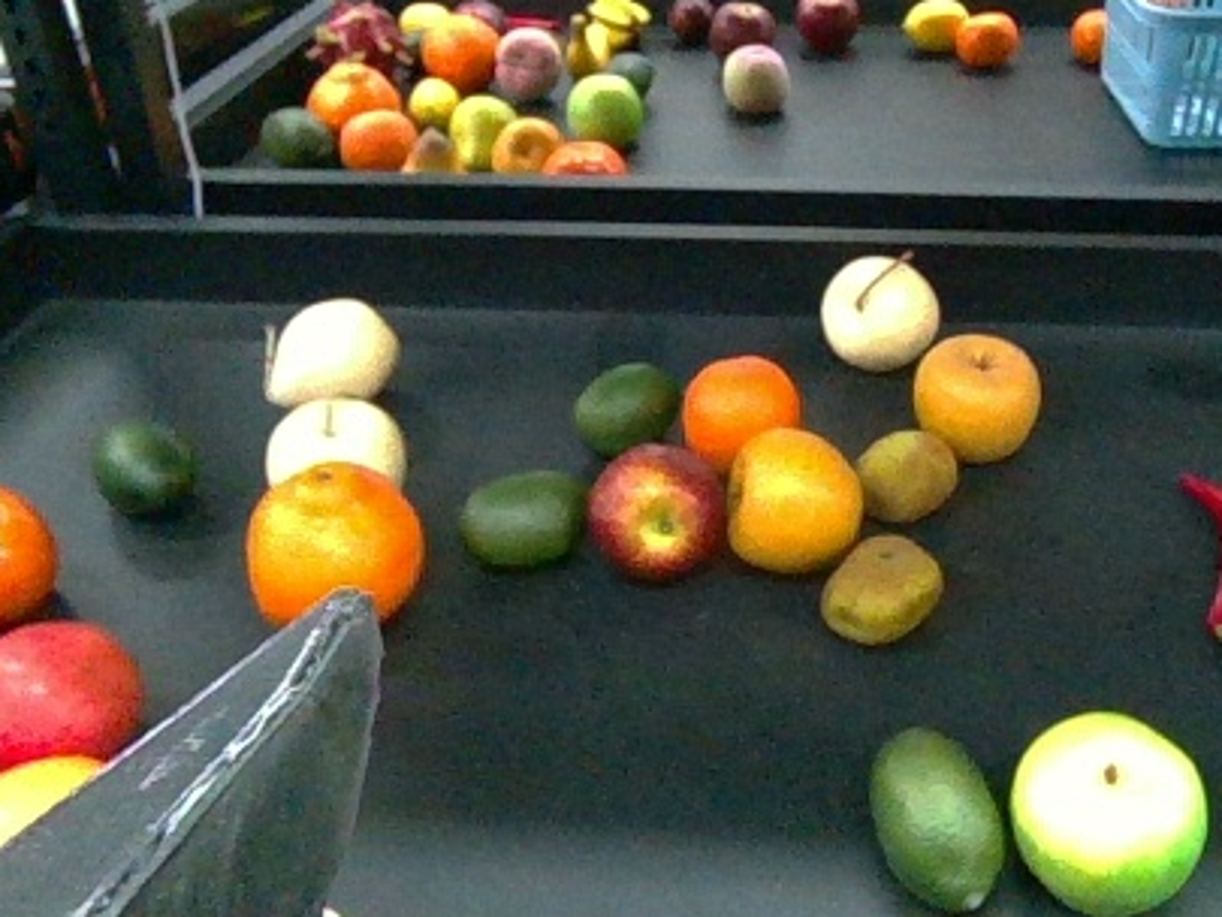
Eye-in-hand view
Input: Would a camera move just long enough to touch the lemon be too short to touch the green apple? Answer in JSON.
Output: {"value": "no"}
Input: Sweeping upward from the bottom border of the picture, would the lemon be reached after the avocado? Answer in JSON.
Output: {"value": "yes"}
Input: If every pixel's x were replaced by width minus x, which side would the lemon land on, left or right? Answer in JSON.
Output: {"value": "left"}
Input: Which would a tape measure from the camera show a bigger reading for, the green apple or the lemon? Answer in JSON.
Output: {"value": "the lemon"}
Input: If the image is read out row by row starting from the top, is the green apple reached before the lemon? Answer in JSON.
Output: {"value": "no"}
